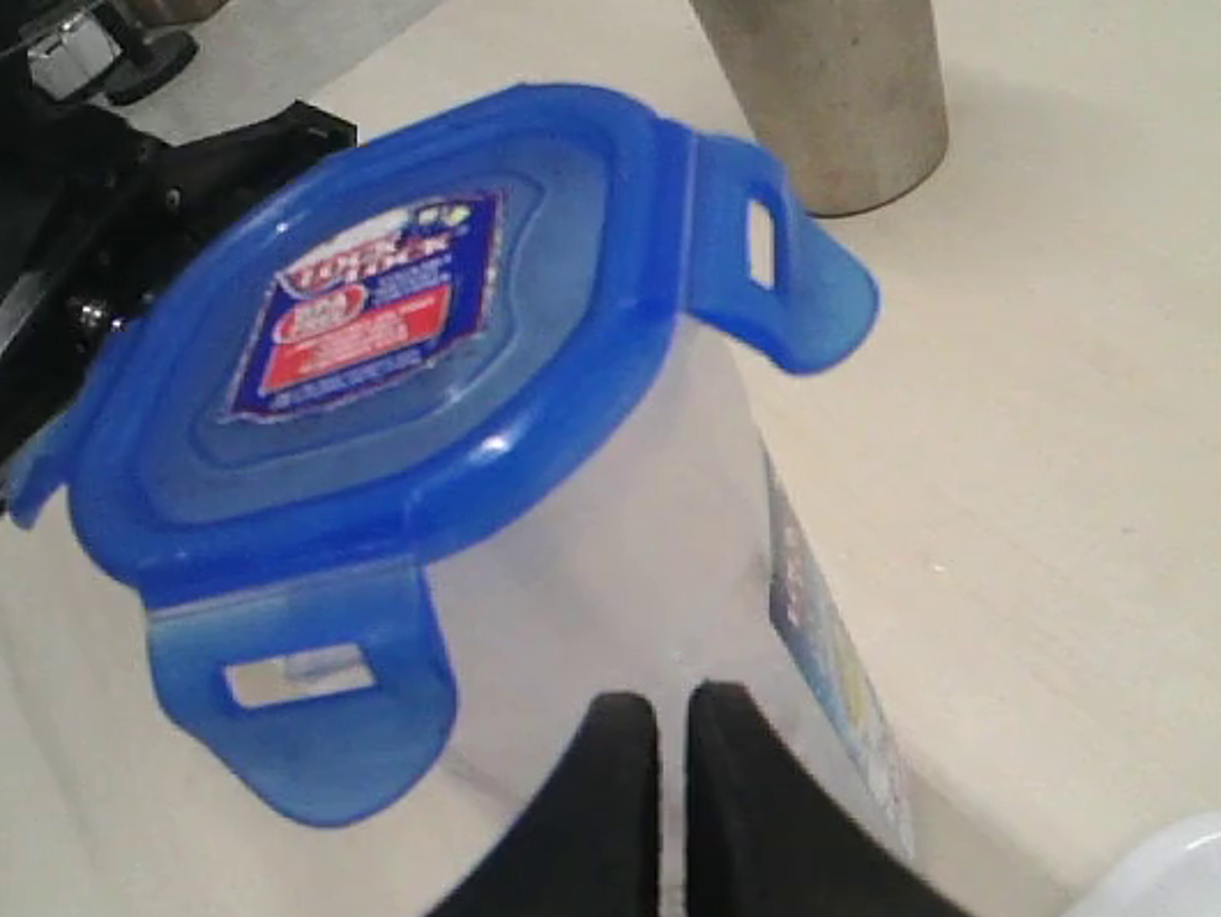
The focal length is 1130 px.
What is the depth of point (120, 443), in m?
0.142
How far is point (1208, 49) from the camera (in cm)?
38.1
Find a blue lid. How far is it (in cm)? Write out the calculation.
Location: (425, 332)
Opposite edges: (154, 666), (691, 135)
Size in the image = sqrt((691 - 154)**2 + (666 - 135)**2) = 755 px
Actual size ~ 8.6 cm
Depth = focal length * actual size / size in the image = 1130 * 8.6 / 755 = 12.9 cm
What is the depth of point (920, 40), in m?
0.363
